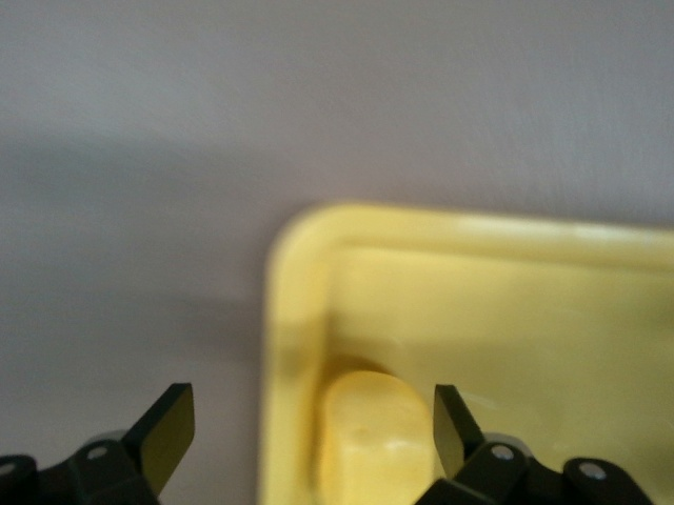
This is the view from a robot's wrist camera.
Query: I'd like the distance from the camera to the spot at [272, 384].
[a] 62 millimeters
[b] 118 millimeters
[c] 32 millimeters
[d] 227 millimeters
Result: [d] 227 millimeters
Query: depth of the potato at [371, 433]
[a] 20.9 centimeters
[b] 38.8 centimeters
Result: [a] 20.9 centimeters
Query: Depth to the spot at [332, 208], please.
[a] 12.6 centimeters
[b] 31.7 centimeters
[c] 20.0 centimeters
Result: [c] 20.0 centimeters
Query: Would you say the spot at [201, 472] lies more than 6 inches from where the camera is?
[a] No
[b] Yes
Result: [b] Yes
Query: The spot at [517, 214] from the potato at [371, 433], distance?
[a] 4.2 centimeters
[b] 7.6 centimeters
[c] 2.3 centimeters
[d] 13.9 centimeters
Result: [d] 13.9 centimeters
